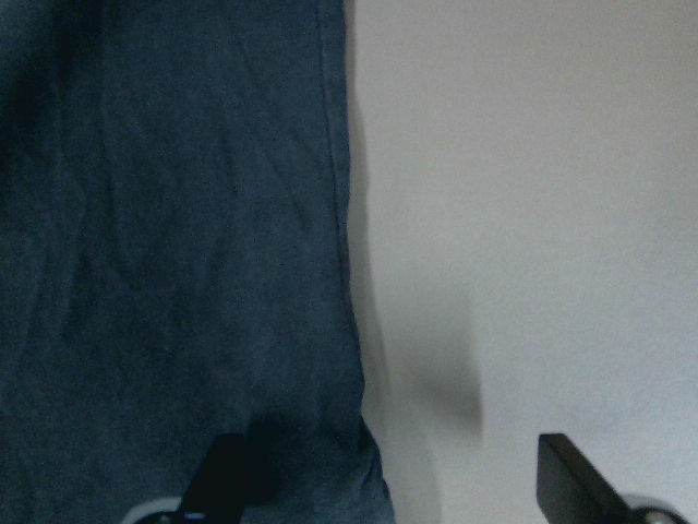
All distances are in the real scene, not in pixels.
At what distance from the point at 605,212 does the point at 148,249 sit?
160mm

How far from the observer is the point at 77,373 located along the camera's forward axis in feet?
0.59

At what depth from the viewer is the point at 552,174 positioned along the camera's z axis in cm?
17.3

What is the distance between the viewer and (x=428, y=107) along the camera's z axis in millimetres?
174

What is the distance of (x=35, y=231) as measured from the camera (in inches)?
7.21

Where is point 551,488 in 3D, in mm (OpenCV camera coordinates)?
(57, 65, 143)

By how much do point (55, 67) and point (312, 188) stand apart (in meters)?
0.10

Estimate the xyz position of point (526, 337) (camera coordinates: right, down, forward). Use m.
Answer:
(0.061, 0.027, 0.176)

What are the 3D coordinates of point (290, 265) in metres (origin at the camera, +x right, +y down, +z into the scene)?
(-0.021, 0.002, 0.180)

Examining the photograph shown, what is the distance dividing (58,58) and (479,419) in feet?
0.65

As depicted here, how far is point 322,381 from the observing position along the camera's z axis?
0.590 feet

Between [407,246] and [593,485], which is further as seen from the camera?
[407,246]

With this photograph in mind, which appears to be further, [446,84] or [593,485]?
[446,84]

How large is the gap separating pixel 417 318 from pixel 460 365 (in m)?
0.02

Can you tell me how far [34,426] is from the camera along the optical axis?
0.18m

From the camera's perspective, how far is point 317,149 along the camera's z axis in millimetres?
180

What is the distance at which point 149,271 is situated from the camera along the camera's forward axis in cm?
18.0

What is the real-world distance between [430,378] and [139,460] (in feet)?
0.35

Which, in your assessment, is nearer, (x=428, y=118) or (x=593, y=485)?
(x=593, y=485)

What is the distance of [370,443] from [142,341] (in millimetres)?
89

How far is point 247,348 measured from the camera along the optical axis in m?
0.18
